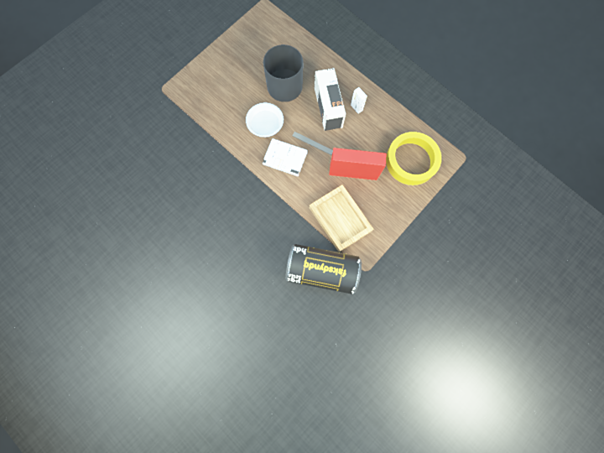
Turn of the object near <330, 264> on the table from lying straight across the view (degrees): 11
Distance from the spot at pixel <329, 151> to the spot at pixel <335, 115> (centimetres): 7
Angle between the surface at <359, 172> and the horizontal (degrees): 90
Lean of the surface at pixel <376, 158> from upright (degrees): 90
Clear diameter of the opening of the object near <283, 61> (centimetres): 7
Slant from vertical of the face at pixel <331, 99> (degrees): 90
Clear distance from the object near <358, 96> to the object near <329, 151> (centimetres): 10
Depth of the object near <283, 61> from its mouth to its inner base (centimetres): 7
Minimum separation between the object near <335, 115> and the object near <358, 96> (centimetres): 3
